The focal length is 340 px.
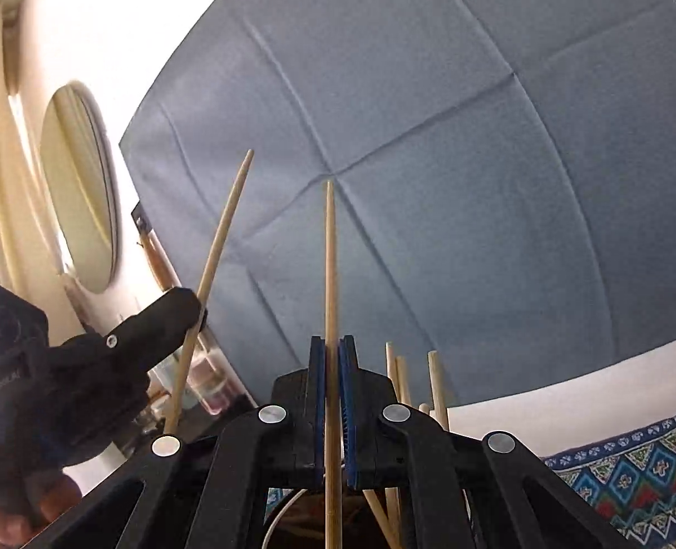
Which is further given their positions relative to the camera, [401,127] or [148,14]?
[148,14]

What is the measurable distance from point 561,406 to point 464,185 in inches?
10.52

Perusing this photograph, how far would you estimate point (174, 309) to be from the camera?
128mm

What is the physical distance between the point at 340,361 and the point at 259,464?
4.9 centimetres

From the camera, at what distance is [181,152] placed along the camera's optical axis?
17.72 inches

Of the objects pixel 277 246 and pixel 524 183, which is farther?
pixel 277 246

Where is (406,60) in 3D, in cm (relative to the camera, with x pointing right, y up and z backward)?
(6.5, 19.4, -26.5)

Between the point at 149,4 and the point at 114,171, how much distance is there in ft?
1.126

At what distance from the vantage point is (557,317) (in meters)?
0.286

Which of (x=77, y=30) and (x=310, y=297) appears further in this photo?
(x=77, y=30)

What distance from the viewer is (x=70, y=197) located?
0.710 metres

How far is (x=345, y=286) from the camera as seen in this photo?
0.394 metres

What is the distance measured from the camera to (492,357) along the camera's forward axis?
338 mm

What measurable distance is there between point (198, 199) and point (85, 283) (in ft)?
2.305

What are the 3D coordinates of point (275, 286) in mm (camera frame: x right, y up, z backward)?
(-84, -17, -453)

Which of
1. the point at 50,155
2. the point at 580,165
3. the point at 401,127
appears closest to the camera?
the point at 580,165

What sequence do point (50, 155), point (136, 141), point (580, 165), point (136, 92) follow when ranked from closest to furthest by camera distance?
point (580, 165) < point (136, 92) < point (136, 141) < point (50, 155)

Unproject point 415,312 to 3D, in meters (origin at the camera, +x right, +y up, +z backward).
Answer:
(0.084, -0.041, -0.362)

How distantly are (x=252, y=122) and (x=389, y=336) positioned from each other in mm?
300

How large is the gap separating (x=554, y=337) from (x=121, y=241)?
2.594 feet

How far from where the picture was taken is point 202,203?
0.464m

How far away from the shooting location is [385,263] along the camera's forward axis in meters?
0.357

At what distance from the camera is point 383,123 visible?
301mm
